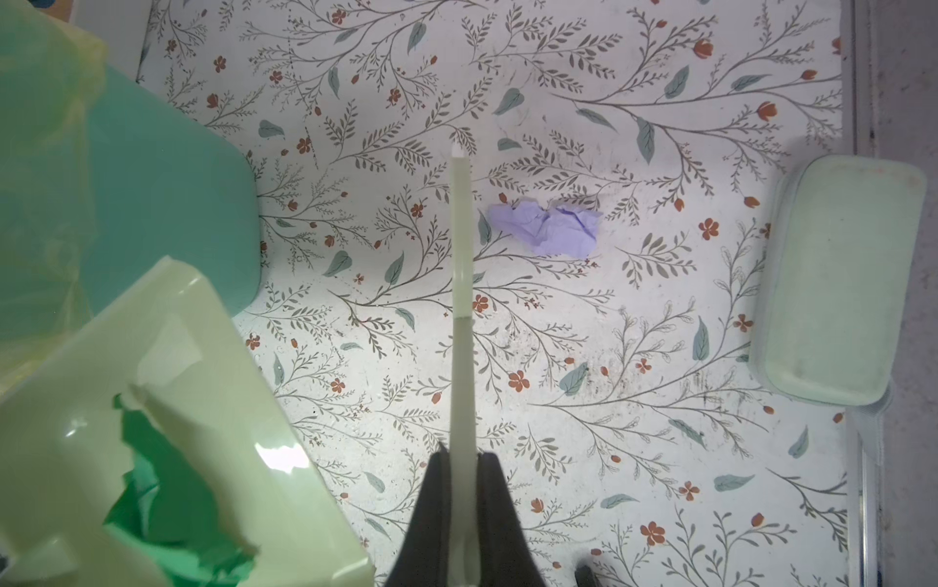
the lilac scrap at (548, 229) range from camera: 29 centimeters
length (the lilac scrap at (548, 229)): 10 centimeters
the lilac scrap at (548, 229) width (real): 4 centimeters
